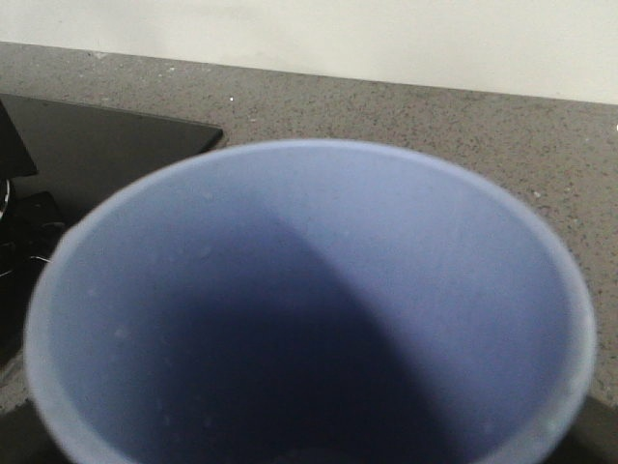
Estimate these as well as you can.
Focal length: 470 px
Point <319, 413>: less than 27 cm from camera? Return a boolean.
True
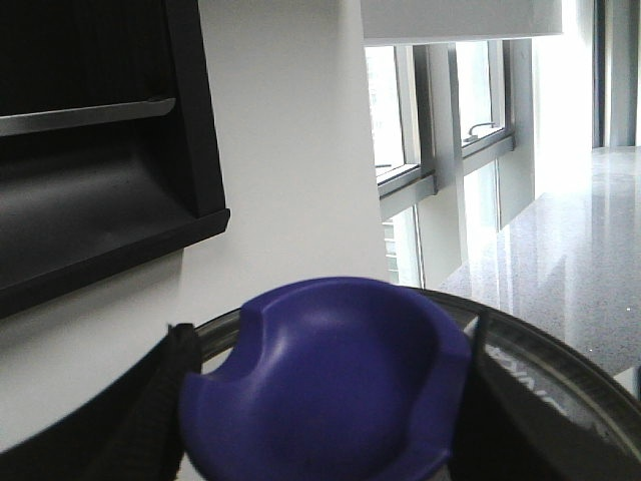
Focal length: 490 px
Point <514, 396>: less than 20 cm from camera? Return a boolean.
True
